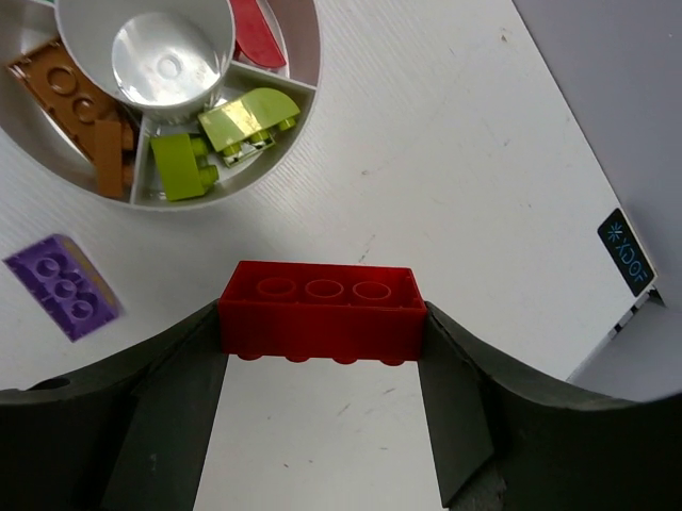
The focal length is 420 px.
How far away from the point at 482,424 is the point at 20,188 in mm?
292

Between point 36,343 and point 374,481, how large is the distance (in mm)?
307

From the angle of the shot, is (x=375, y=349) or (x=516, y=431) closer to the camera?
(x=516, y=431)

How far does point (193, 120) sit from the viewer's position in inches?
8.46

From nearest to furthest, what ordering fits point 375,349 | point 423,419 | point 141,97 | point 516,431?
point 516,431 → point 375,349 → point 141,97 → point 423,419

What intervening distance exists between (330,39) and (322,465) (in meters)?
0.348

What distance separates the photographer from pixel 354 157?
31.4cm

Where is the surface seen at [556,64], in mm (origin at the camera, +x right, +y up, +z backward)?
(178, 164, -342)

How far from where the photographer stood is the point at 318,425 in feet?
1.185

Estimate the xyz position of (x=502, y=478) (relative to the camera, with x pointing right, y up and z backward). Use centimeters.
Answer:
(2.7, -3.6, -6.9)

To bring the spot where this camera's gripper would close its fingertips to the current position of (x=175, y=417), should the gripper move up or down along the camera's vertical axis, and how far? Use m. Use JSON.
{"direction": "down", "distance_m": 0.020}

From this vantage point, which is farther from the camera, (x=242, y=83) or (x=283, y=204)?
(x=283, y=204)

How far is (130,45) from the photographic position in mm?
233

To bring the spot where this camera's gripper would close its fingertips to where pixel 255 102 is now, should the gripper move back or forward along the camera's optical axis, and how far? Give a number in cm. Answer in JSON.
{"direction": "forward", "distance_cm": 5.5}

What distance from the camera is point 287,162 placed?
29.9 centimetres

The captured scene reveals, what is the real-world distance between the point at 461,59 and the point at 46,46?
0.890 feet

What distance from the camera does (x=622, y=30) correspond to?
280 mm

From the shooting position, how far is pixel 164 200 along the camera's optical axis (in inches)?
8.26

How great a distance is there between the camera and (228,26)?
0.541 feet

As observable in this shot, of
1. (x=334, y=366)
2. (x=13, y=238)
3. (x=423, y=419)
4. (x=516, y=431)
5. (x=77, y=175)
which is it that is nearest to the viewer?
(x=516, y=431)

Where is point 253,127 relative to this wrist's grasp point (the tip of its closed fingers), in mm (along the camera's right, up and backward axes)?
(-37, 83, -57)

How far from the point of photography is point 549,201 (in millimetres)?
383

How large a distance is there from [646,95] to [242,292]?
333 mm

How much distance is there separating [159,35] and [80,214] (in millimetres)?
121

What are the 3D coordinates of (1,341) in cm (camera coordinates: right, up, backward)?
(-22.1, -5.2, -26.9)

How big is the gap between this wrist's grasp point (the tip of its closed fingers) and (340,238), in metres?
0.180

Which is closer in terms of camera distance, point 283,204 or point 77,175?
point 77,175
